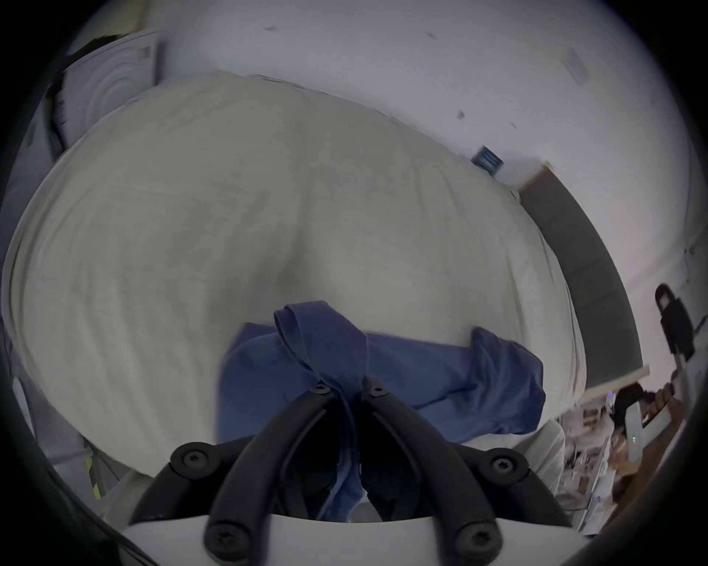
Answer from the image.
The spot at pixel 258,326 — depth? 0.194 m
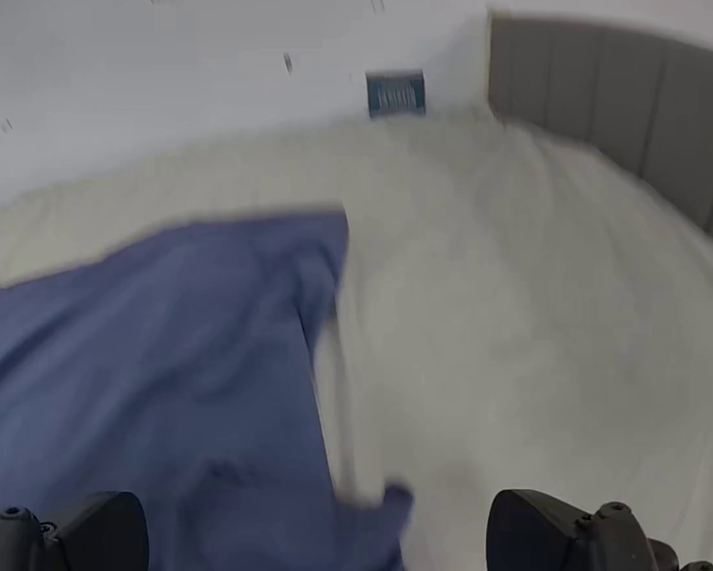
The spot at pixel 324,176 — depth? 0.601 m
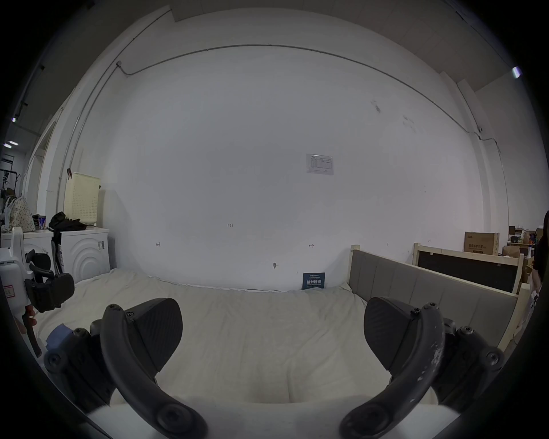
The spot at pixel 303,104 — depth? 1.213 m
